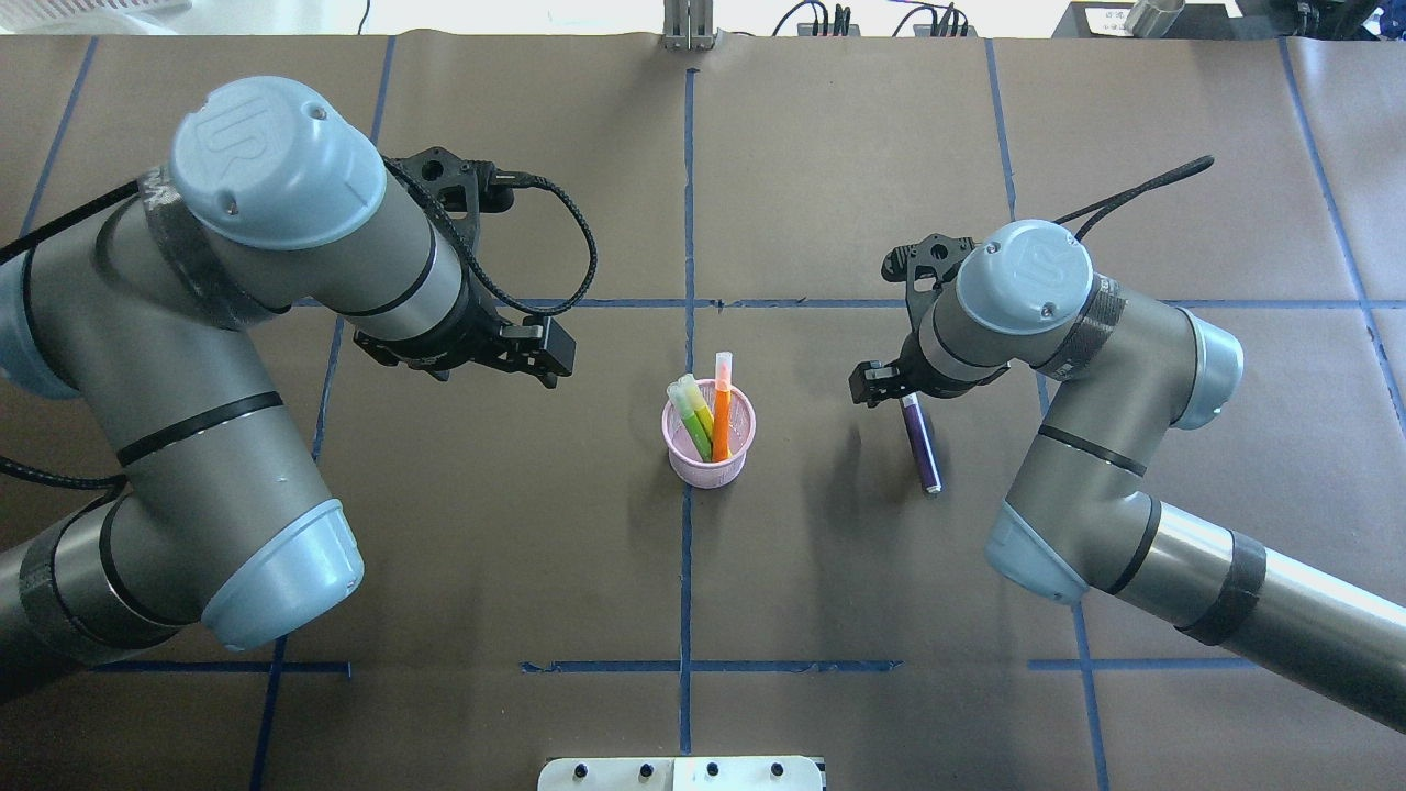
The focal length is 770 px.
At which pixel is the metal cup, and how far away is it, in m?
(1148, 19), 1.077 m
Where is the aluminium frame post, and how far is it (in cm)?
(688, 24), 99.2 cm
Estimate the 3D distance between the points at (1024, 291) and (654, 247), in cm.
51.7
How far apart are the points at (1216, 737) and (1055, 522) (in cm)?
40.7
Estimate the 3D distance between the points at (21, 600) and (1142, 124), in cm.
117.3
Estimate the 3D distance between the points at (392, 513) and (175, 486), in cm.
47.5
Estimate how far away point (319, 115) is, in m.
0.333
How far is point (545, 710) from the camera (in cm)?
74.0
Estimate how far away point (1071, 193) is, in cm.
95.3
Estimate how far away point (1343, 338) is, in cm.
89.4
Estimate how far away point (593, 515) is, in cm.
80.9
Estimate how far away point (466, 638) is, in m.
0.763
